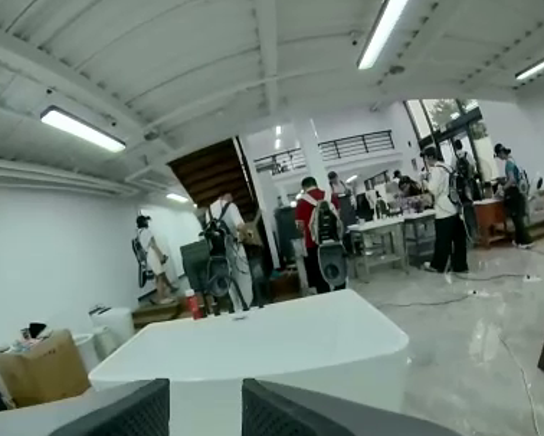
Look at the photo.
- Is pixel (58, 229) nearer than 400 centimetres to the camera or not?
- Yes.
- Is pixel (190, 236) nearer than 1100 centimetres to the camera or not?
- Yes.
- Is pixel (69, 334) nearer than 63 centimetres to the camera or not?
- No.
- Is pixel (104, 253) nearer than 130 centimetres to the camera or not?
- No.
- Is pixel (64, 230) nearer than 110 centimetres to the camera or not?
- No.
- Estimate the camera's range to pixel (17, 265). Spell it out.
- One hundred thirty-five centimetres.
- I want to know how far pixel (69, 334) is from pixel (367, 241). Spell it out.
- Four hundred twenty-one centimetres.
